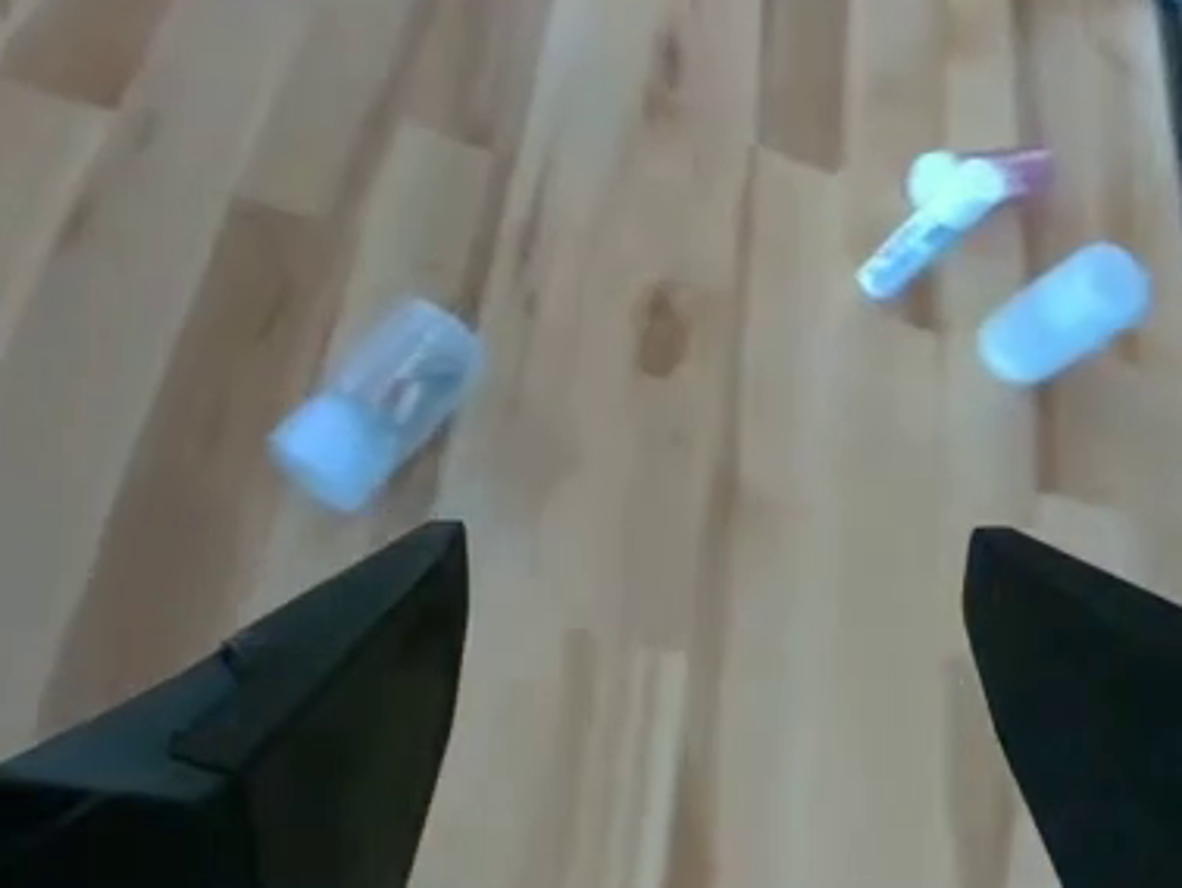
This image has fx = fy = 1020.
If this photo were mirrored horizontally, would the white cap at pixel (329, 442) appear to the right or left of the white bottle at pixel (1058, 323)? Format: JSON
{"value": "right"}

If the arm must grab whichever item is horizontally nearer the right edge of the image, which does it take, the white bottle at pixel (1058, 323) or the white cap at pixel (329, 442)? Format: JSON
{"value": "the white bottle"}

